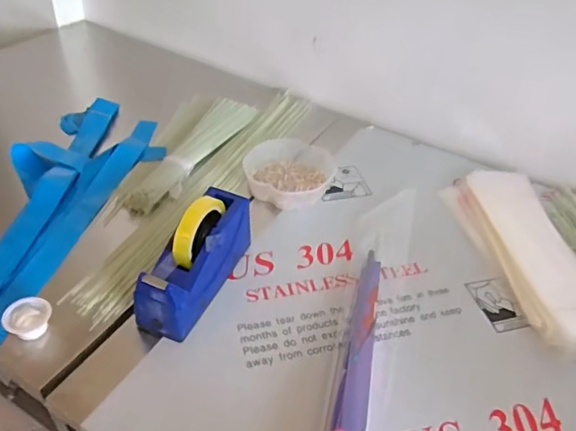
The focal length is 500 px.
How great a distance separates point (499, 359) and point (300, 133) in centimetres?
57.7

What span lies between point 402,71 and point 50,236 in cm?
73.3

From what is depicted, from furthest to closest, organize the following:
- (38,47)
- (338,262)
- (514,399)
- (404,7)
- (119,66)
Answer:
(119,66) > (38,47) > (404,7) > (338,262) > (514,399)

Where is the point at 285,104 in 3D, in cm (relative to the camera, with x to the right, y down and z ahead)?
(-0.6, -24.0, 108.8)

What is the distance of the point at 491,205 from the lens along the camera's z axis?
2.919ft

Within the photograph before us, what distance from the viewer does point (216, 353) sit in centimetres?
63.3

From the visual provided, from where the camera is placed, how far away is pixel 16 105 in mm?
1362

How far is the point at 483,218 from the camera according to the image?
85.2cm

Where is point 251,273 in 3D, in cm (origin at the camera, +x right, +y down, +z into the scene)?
(-5.4, 8.6, 73.7)

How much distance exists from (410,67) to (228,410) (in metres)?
0.758

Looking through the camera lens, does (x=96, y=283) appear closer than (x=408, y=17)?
Yes

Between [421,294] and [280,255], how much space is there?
0.214 m

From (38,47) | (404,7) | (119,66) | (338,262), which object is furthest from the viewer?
(119,66)

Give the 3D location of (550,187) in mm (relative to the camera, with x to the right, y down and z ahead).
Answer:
(489, -53, 936)

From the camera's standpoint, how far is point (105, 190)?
0.851m

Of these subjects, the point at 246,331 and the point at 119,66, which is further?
the point at 119,66

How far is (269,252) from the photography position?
768 mm

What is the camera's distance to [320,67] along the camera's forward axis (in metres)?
1.071

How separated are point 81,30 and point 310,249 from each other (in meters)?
0.966

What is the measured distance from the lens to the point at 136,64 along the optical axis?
60.02 inches

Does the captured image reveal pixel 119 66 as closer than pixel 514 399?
No

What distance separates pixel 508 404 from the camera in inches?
23.90

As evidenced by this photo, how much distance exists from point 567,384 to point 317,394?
31.3cm
